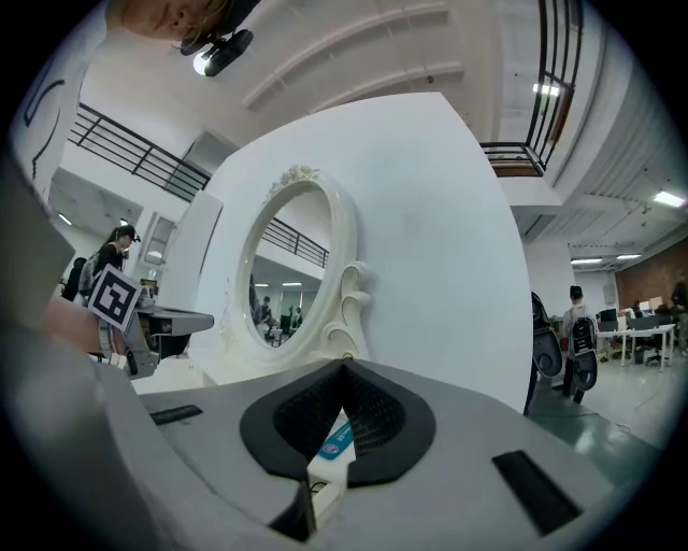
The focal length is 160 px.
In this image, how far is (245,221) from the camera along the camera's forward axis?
31.62 inches

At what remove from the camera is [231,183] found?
1.30 metres

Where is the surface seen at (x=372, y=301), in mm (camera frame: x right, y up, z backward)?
(63, -60, -355)

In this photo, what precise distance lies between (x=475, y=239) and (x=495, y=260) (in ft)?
0.20

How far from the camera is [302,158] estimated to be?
697mm

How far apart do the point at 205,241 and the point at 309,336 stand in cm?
132.6

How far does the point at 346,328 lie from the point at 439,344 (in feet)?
0.59

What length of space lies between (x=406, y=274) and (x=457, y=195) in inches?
9.37

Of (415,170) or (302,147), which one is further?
(302,147)

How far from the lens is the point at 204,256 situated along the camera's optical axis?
41.40 inches

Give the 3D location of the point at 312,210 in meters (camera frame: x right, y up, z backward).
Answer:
(-0.108, 0.220, -0.526)

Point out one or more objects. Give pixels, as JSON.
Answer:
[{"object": "packet", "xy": [337, 439]}]

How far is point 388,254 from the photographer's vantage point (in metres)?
0.37

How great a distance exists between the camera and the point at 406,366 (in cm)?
28.3

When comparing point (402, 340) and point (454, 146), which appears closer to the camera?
point (402, 340)

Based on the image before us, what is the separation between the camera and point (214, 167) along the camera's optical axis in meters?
3.04

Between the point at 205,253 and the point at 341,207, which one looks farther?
the point at 205,253

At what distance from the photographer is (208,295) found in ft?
2.71
